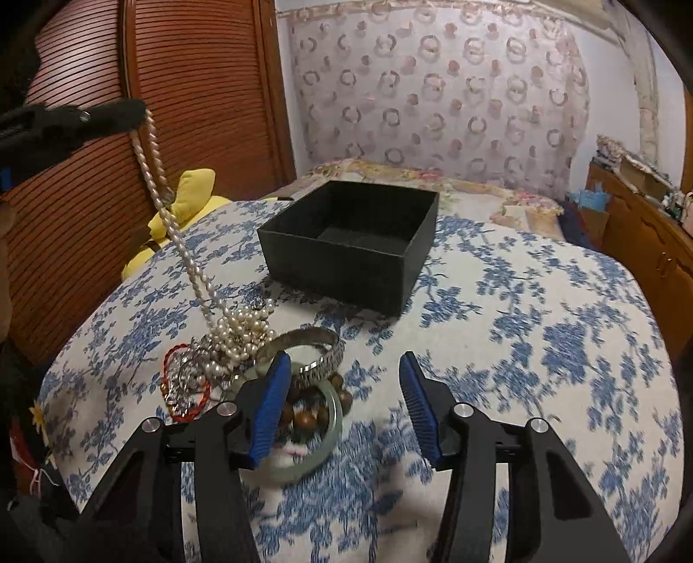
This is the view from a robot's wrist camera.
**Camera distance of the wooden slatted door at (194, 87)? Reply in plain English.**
It's roughly 64.7 cm from the lens.

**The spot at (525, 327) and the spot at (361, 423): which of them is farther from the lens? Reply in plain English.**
It's the spot at (525, 327).

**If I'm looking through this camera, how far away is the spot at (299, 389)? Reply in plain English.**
14.7 cm, roughly.

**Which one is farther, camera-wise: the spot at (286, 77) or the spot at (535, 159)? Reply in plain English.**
That would be the spot at (286, 77).

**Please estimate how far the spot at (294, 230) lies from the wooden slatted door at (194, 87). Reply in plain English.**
About 94.7 cm apart.

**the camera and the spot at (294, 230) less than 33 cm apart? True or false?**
True

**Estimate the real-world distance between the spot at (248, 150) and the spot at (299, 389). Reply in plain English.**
120.7 cm

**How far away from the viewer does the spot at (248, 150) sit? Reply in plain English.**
That's 103.7 cm.

